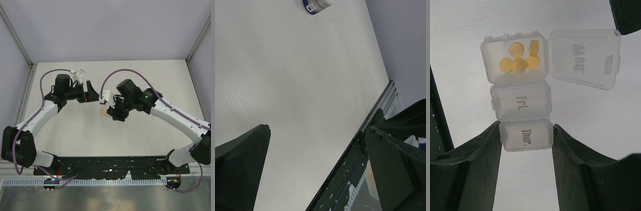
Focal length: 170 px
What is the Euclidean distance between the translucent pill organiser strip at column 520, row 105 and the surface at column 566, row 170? ~5.1 centimetres
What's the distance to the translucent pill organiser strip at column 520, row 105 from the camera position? ~11.7 centimetres
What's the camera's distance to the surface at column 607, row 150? ~36.3 centimetres
